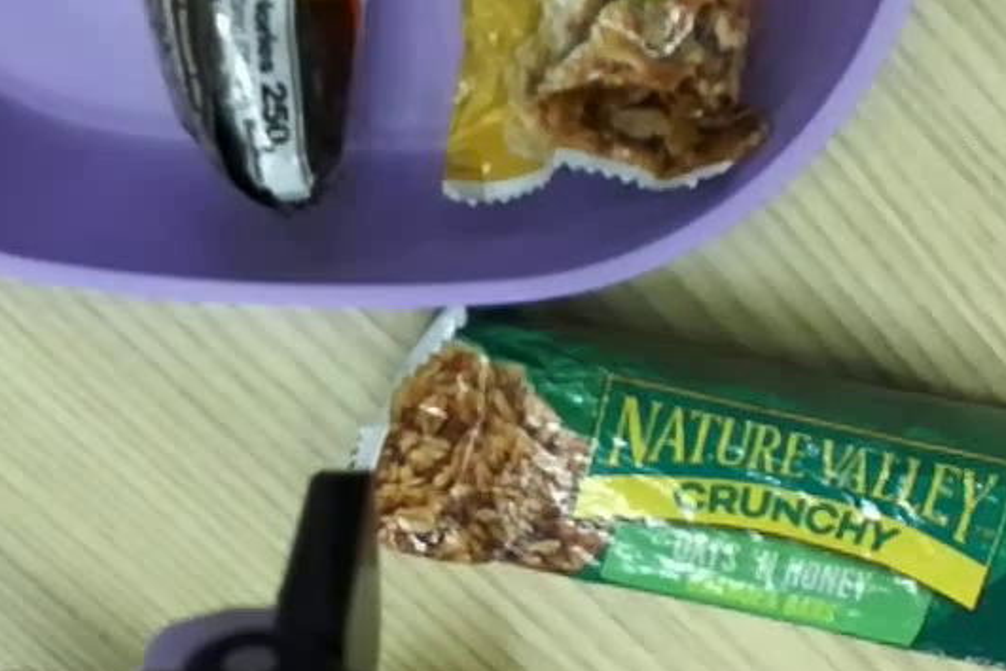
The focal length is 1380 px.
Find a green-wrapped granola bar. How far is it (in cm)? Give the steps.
Pixel: (885, 516)
Edges: (729, 607), (779, 369)
Size in pixels = sqrt((779 - 729)^2 + (607 - 369)^2) = 243 px
Real size: about 4.0 cm
Distance from the camera = focal length * real size / size in pixels = 1380 * 4.0 / 243 = 22.7 cm
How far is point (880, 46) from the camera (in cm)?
17.9
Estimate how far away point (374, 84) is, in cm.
22.1
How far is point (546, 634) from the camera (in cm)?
26.5
